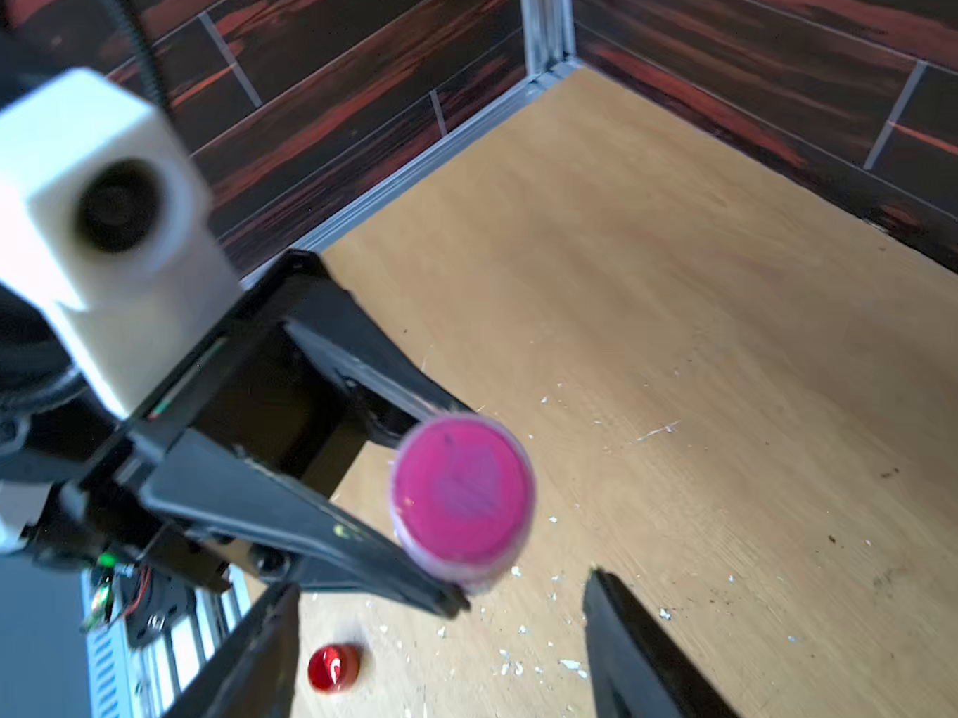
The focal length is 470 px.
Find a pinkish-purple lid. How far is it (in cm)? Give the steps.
Pixel: (461, 494)
Endpoints: (393, 476), (534, 504)
Size in pixels = sqrt((534 - 393)^2 + (504 - 476)^2) = 144 px
True size ≈ 3.0 cm
Distance from the camera = focal length * true size / size in pixels = 470 * 3.0 / 144 = 9.8 cm
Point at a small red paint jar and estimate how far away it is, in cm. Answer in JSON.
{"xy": [335, 664], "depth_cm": 39.9}
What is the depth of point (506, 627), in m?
0.392
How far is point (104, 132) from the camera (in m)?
0.084
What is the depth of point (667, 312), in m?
0.478
